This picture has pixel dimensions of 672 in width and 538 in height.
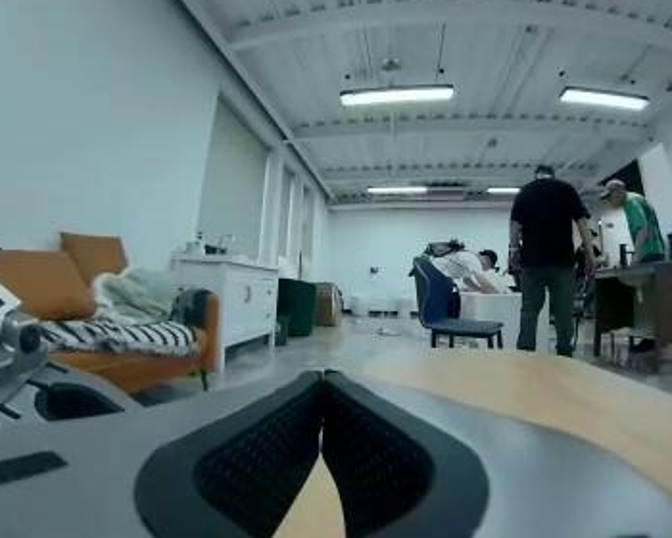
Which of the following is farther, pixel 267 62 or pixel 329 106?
pixel 329 106

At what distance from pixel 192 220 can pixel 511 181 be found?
4.978 metres

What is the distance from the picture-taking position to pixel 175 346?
116.4cm

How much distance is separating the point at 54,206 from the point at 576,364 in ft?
6.963

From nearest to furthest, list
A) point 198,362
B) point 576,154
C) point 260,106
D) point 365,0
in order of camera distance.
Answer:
point 198,362
point 365,0
point 260,106
point 576,154

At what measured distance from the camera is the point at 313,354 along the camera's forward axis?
263.4 centimetres

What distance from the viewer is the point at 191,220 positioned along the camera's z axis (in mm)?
2202

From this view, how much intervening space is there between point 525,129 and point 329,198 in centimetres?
330.4

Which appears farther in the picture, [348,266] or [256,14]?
[348,266]

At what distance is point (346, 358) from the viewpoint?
8.454 feet

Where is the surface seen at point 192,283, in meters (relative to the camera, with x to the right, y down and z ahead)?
(-1.030, 0.121, 1.980)

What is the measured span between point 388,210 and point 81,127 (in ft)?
14.496

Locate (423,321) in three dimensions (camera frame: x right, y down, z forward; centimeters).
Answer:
(48.5, 29.9, 159.9)

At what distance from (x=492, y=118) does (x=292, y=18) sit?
2.872 meters

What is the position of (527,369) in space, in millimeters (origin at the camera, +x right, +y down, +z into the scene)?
(432, 238, 593)

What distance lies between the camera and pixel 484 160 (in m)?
4.483

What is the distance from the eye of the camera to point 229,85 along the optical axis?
8.232 feet

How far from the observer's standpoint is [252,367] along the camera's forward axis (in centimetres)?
209.1

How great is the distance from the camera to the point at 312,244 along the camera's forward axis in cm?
471.4

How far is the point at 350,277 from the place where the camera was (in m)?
5.038

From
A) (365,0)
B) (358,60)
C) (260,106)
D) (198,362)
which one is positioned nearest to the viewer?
(198,362)

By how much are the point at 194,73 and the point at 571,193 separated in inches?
122.93

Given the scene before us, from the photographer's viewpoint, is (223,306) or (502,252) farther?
(502,252)
